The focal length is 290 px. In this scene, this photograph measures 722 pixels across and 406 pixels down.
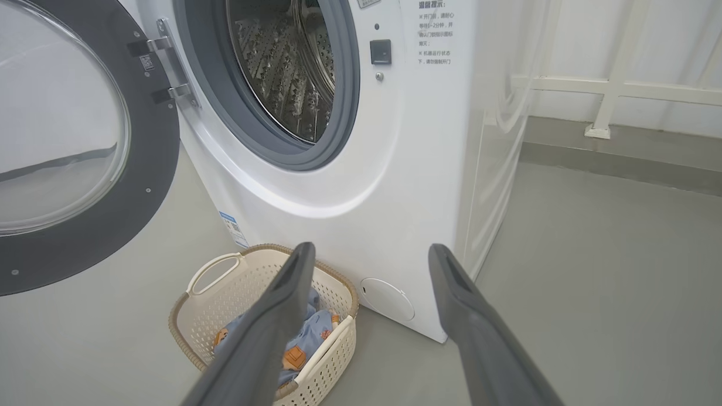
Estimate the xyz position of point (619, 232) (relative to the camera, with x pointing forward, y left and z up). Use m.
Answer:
(0.680, -0.632, -0.072)

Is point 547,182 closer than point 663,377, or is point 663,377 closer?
point 663,377

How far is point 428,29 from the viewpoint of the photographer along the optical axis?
0.25 m

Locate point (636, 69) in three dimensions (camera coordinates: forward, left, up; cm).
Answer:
(85.1, -82.1, 40.0)

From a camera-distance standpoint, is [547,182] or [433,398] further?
[547,182]

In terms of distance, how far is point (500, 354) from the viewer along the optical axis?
0.06 meters

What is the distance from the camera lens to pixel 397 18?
27.4cm

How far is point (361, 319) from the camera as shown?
562 mm

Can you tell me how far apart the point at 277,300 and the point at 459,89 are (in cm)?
24.3

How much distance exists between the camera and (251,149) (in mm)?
522

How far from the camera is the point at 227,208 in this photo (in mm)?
672

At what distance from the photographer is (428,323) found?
1.545 feet

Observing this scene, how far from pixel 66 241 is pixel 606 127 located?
4.625ft

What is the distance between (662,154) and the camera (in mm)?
821

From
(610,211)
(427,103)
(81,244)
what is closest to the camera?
(427,103)

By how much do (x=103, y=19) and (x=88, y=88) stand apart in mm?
102

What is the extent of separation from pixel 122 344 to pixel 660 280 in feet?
3.77

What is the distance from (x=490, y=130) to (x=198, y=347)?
545 millimetres

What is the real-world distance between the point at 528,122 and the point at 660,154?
407mm

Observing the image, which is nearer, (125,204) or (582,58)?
(125,204)

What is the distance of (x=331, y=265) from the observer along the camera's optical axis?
0.54 meters

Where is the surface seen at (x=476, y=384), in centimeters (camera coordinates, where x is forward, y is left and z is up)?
(6.5, -2.8, -4.4)

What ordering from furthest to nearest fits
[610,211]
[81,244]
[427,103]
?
[610,211] → [81,244] → [427,103]
